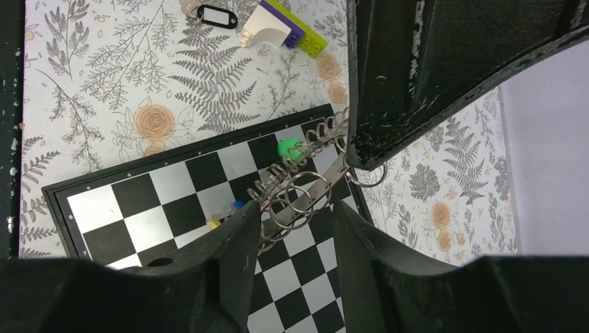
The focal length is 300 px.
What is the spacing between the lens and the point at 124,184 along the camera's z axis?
11.43 inches

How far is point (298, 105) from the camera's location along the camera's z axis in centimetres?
39.6

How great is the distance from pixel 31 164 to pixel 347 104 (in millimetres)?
365

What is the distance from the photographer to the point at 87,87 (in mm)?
304

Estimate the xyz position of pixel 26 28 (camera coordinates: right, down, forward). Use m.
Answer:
(-0.263, -0.138, 0.290)

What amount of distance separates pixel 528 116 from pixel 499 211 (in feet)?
0.599

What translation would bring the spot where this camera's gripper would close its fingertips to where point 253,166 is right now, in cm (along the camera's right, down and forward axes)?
(-4.9, -2.3, 19.3)

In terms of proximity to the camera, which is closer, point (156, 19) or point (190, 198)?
point (190, 198)

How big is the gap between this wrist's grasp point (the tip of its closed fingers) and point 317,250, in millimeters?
227

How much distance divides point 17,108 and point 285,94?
0.904ft

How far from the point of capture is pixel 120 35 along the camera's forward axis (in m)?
0.322

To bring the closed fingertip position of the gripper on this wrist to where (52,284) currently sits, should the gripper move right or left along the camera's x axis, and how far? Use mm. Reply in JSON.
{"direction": "left", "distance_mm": 26}

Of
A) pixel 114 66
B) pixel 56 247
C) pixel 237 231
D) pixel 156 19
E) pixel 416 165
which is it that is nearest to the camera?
pixel 237 231

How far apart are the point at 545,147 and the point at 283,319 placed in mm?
528

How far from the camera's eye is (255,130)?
34.8 centimetres

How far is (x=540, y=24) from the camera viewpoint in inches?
3.33

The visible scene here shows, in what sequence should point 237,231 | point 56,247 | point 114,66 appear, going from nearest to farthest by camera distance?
point 237,231
point 56,247
point 114,66

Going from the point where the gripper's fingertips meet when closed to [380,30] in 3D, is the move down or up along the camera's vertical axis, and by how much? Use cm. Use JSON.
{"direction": "up", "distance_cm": 6.8}

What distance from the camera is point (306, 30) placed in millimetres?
376

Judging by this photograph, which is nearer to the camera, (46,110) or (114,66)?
(46,110)

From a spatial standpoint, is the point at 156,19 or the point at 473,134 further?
the point at 473,134

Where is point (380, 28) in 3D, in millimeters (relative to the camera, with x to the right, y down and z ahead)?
(30, -51, 107)

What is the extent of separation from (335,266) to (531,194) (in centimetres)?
42.5

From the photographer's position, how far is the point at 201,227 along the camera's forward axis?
313mm

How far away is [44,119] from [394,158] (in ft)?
1.387

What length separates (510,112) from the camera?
57.1 cm

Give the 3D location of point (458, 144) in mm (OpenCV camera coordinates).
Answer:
(272, -43, 505)
